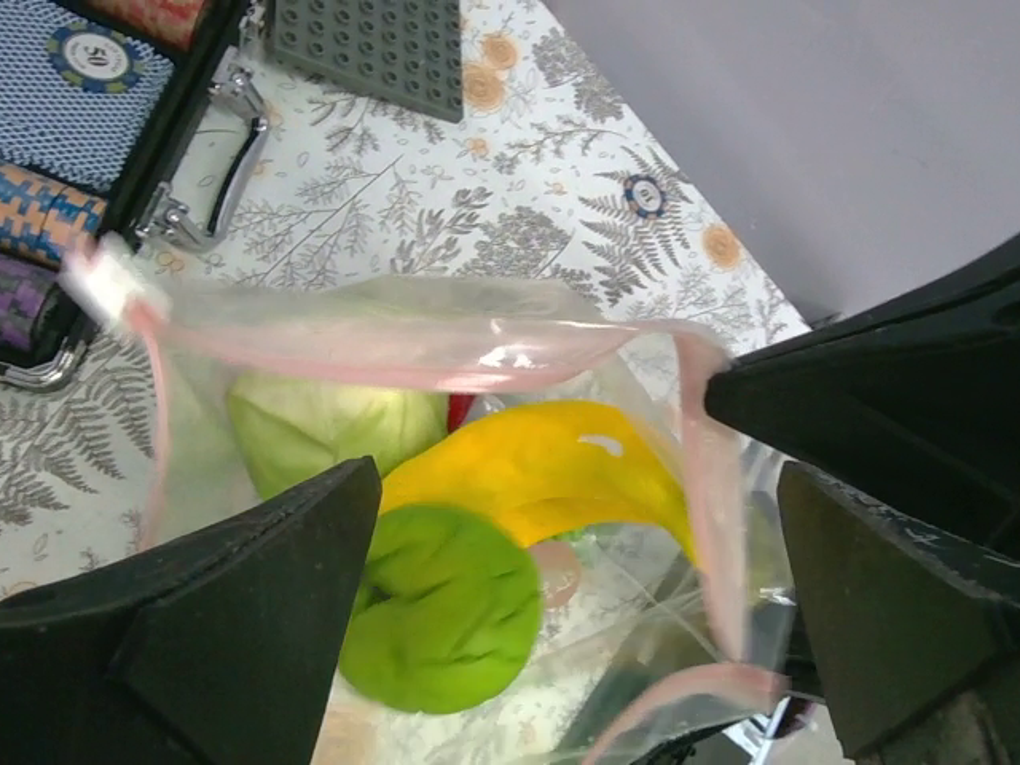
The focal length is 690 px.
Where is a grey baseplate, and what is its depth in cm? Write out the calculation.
Position in the image: (376, 43)
Opposite edges: (281, 61), (461, 61)
Size in the image = 461 − 281 = 180 px
Physical size ≈ 12.4 cm
Depth = focal length × physical size ÷ size in the image = 690 × 12.4 ÷ 180 = 47.5 cm
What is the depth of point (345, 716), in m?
0.363
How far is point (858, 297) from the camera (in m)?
0.634
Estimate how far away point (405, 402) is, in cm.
26.5
